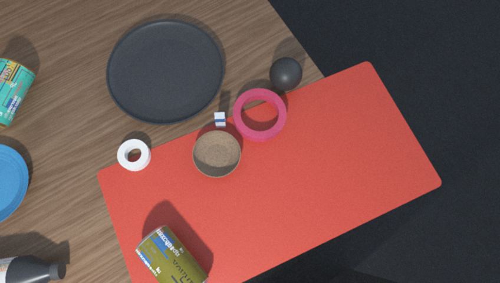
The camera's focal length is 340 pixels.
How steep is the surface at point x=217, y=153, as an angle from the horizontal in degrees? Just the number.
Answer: 0
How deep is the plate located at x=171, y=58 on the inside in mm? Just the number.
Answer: 16
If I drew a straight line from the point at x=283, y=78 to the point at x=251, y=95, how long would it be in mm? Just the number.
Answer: 72
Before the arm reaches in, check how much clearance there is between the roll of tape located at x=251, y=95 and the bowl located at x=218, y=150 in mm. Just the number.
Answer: 18
